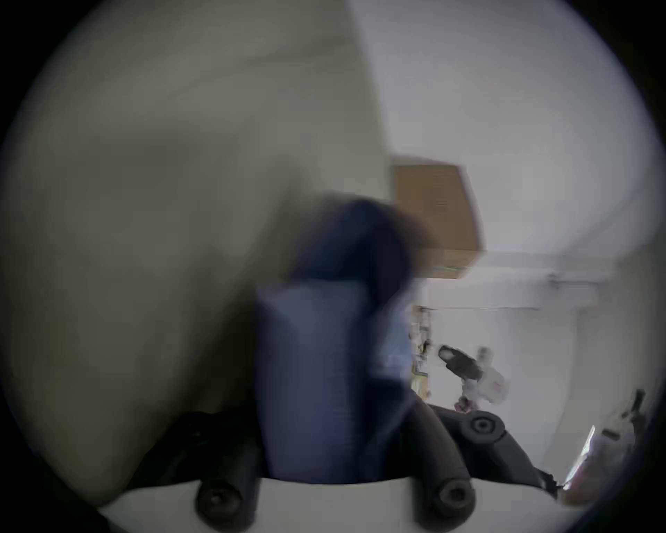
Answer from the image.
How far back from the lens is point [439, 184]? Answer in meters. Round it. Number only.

1.04

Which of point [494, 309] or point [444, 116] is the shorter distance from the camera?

point [444, 116]

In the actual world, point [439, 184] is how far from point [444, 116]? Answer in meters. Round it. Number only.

0.42

